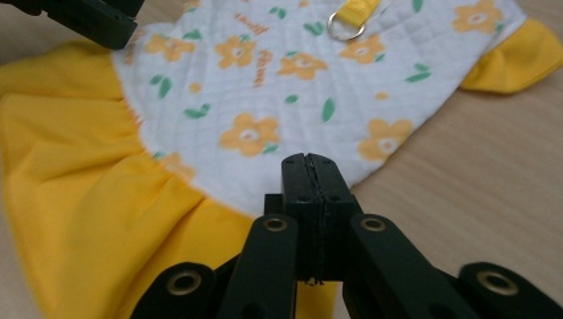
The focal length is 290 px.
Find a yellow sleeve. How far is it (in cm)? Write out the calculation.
Position in the image: (526, 56)
Opposite edges: (496, 46), (528, 86)
Size in the image = sqrt((528 - 496)**2 + (86 - 46)**2) = 51 px
Physical size ~ 2.9 cm
Depth = focal length * physical size / size in the image = 290 * 2.9 / 51 = 16.5 cm
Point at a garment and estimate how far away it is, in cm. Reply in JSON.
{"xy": [116, 215], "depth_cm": 12.7}
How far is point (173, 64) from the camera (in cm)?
17.9
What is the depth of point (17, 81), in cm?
17.2
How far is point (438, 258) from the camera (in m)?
0.123
